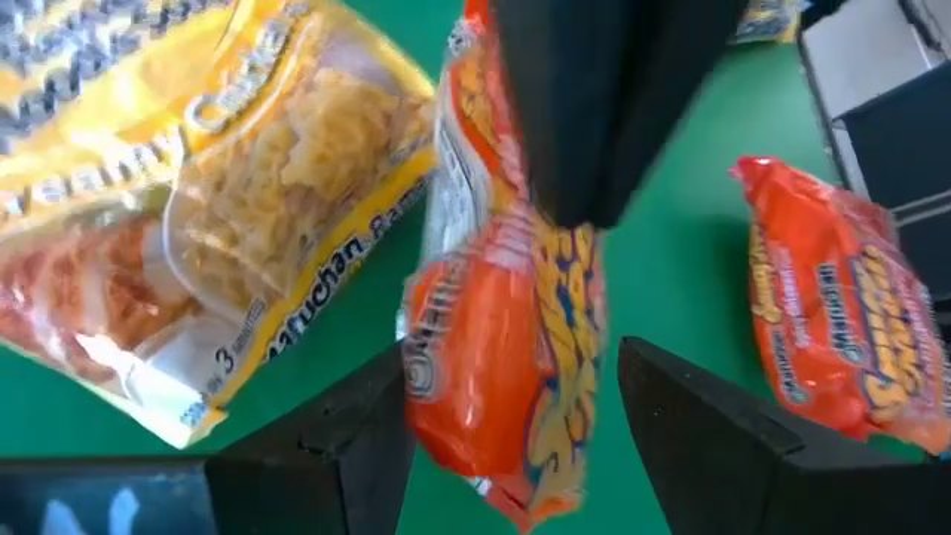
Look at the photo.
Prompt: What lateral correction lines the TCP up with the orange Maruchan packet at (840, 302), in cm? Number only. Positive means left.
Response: -15.3

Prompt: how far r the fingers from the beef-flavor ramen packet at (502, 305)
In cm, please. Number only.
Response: 3.1

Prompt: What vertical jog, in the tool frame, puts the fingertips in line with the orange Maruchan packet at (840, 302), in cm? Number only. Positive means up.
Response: -3.1

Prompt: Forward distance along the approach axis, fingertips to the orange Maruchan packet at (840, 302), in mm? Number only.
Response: 102

